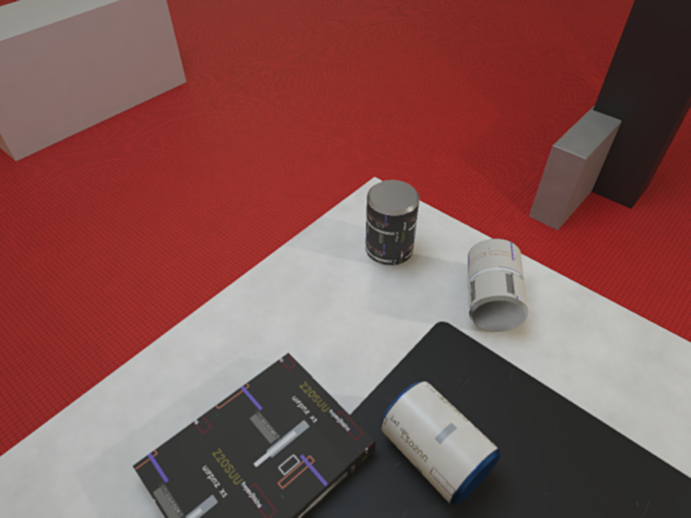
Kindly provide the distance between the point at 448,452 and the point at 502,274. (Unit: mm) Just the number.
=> 252
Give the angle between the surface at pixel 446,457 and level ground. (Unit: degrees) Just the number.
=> 33
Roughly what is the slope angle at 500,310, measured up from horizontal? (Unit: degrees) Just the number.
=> 90
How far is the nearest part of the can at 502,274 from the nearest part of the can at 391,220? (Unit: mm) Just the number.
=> 80
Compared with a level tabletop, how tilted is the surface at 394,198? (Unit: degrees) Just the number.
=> 0
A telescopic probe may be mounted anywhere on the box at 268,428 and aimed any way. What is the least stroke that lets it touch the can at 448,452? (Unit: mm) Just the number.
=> 13
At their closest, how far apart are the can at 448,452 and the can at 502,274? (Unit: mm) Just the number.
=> 126
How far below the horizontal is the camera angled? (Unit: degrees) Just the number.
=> 47
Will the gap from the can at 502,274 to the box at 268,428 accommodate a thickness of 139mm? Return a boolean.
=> True
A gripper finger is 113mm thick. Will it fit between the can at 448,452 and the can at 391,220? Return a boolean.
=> True
